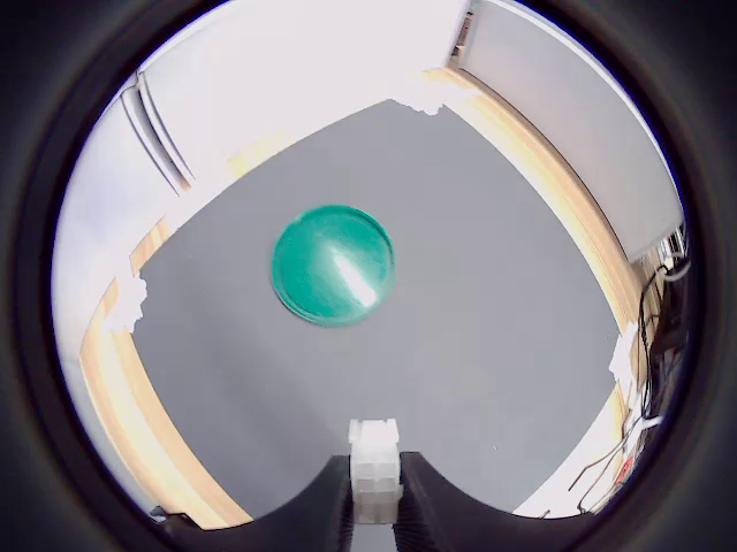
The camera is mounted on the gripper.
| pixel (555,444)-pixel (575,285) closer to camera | Pixel (555,444). |
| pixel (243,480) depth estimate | 182 millimeters. |
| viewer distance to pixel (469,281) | 234 millimeters. |
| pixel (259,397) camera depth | 203 millimeters. |
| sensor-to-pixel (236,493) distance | 176 millimeters. |
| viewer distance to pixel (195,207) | 239 millimeters. |
